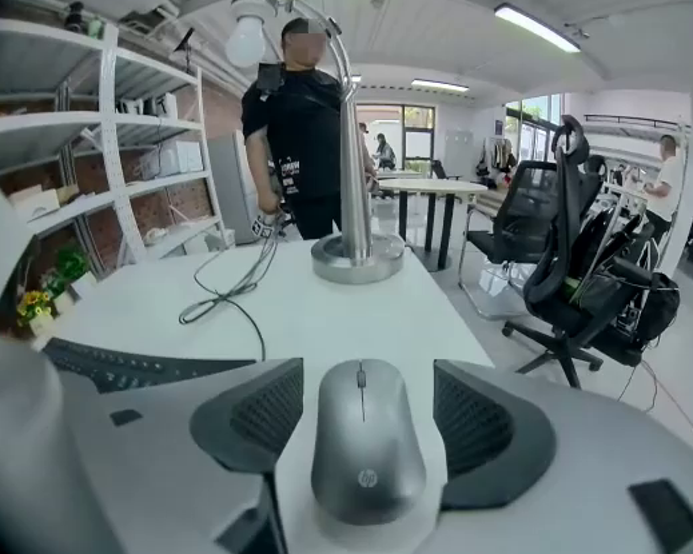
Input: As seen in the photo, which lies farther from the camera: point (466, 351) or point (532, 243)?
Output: Point (532, 243).
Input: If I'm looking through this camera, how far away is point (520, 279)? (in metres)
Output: Approximately 1.365 meters.
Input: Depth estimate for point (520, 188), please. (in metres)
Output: Approximately 0.708 meters.
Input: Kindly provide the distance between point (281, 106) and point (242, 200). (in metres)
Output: Approximately 2.080 meters.
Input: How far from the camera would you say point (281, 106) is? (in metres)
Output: Approximately 0.682 meters.
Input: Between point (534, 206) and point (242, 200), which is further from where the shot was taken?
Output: Point (242, 200).
